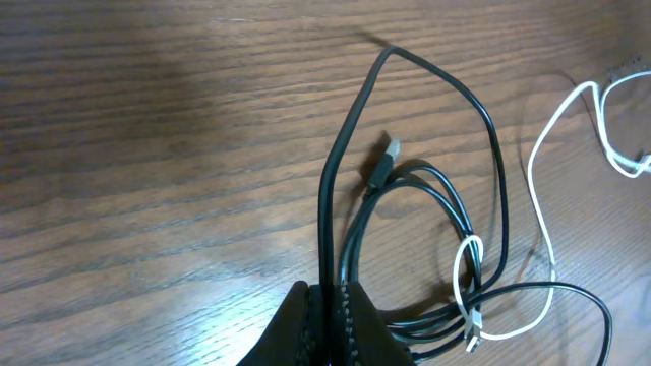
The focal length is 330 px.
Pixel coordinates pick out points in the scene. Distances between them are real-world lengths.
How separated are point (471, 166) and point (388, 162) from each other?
0.267 ft

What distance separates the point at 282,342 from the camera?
0.201 feet

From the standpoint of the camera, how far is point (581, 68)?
31.4 centimetres

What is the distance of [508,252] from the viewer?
0.855 ft

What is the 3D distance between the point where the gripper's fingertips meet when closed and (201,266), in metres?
0.092

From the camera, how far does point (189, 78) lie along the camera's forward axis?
16.4 centimetres

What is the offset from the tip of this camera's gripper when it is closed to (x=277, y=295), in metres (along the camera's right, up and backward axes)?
(-0.027, -0.027, -0.084)

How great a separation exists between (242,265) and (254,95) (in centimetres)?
9.1

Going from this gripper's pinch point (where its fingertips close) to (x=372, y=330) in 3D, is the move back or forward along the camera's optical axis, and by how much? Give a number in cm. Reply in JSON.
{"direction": "back", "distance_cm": 2.9}

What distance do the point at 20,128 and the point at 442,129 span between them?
232 millimetres

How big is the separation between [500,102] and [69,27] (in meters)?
0.278

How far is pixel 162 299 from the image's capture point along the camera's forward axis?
0.155 m

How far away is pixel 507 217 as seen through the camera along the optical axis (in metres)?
0.256

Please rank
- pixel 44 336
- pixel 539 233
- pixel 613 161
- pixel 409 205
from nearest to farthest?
pixel 44 336
pixel 409 205
pixel 539 233
pixel 613 161

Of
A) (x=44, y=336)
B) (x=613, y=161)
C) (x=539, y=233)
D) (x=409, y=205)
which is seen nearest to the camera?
(x=44, y=336)

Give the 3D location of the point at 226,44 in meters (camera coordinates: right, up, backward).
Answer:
(-0.053, 0.073, -0.172)

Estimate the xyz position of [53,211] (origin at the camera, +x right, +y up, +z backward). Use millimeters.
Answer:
(-117, -12, -139)

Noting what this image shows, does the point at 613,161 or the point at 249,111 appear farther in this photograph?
the point at 613,161

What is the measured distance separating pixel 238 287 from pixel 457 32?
0.758ft

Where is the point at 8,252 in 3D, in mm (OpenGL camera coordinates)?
(-129, -28, -132)

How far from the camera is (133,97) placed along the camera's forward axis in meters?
0.153

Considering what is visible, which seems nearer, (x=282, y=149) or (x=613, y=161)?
(x=282, y=149)

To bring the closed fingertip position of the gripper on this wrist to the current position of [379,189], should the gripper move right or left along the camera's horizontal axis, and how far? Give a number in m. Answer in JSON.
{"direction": "right", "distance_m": 0.033}

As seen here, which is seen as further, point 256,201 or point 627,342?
point 627,342

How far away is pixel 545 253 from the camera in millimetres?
282

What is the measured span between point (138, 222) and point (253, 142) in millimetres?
67

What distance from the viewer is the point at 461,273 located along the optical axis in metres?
0.238
